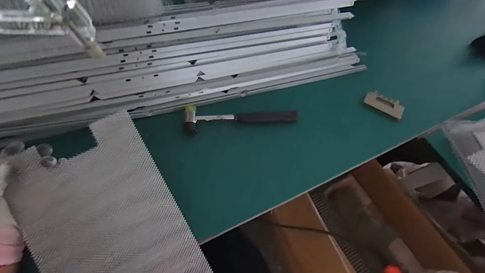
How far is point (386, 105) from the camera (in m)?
0.50
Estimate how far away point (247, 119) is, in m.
0.45
